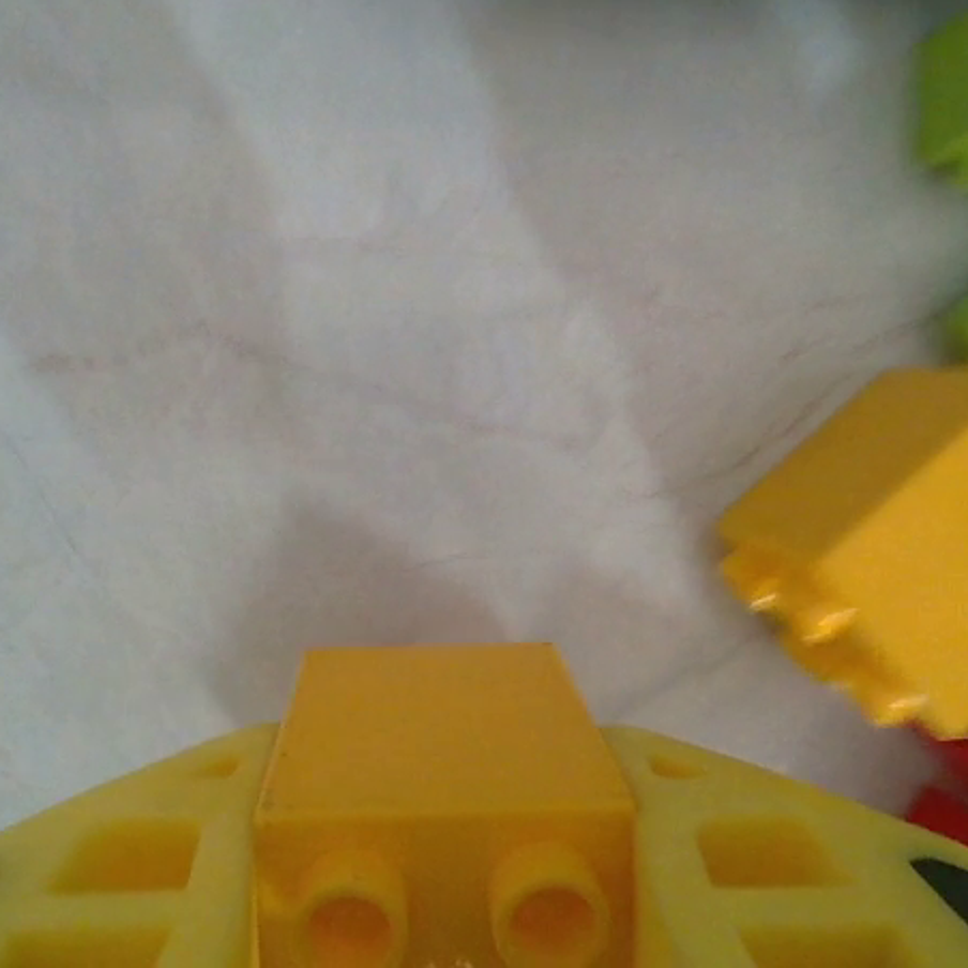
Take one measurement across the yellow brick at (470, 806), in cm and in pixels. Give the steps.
True size: about 3.1 cm
Opposite edges: (258, 806), (632, 806)
Size in the image = 632 - 258 = 374 px
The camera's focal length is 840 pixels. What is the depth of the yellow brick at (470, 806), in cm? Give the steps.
Depth = focal length * true size / size in the image = 840 * 3.1 / 374 = 7.0 cm
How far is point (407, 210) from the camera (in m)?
0.126
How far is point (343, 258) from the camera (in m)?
0.126
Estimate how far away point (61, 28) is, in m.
0.119
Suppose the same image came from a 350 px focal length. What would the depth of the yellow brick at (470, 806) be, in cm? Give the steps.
Depth = focal length * true size / size in the image = 350 * 3.1 / 374 = 2.9 cm
